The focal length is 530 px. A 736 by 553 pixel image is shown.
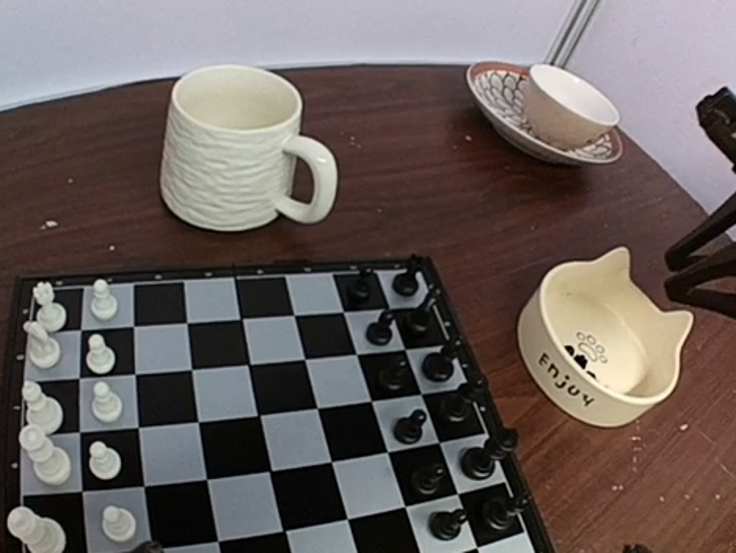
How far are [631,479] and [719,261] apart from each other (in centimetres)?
16.1

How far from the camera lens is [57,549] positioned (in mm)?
187

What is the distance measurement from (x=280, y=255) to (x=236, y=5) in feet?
1.006

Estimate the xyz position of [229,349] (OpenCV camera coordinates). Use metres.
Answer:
(-0.078, 0.041, 0.289)

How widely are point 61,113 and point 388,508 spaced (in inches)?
16.87

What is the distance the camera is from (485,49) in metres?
0.736

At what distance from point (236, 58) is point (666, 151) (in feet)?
2.073

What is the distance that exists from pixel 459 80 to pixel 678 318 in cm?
42.4

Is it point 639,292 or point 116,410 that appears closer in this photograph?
point 116,410

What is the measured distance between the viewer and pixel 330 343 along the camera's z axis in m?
0.310

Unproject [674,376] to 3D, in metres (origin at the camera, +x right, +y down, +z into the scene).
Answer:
(0.222, 0.070, 0.335)

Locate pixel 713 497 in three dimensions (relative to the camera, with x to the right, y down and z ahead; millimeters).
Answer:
(264, 166, 319)

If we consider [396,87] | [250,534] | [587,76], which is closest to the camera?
[250,534]

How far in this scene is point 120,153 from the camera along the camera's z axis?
39.9 centimetres

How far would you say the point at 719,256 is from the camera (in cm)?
26.4

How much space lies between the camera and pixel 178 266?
33.9 centimetres

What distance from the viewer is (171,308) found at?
297 millimetres

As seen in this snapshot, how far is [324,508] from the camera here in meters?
0.242

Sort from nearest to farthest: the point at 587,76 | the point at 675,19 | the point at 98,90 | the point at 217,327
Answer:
the point at 217,327, the point at 98,90, the point at 675,19, the point at 587,76

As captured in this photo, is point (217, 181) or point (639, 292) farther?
point (639, 292)

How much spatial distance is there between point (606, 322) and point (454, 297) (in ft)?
0.434

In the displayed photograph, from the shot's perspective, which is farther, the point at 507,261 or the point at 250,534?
the point at 507,261

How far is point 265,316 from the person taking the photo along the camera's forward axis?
1.018 feet
